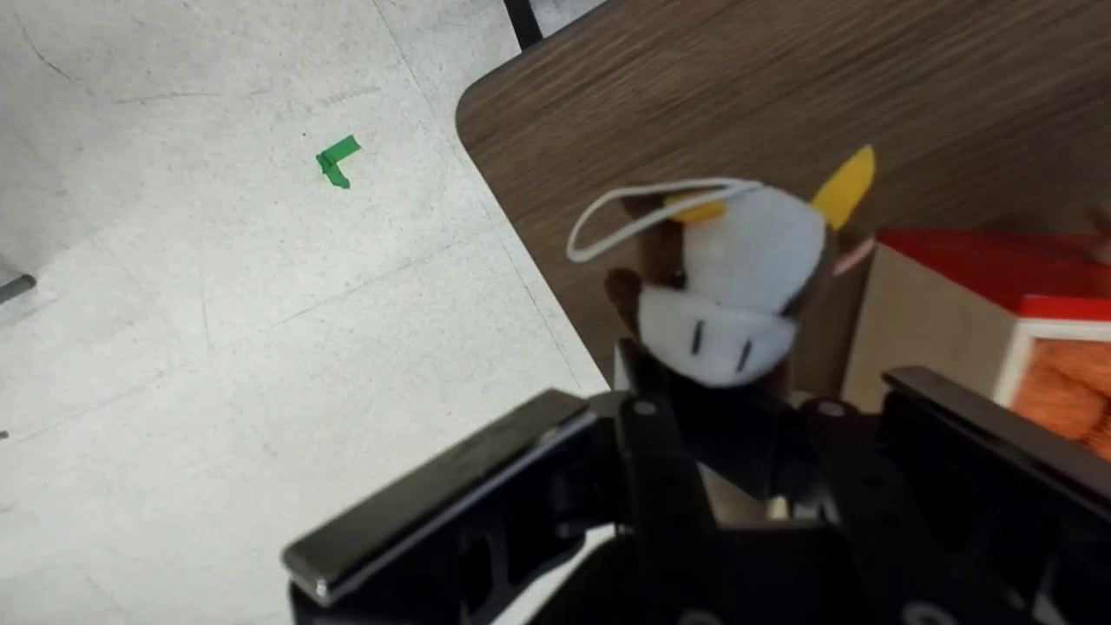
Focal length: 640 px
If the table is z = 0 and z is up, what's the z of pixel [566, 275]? 0.000 meters
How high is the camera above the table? 0.259 meters
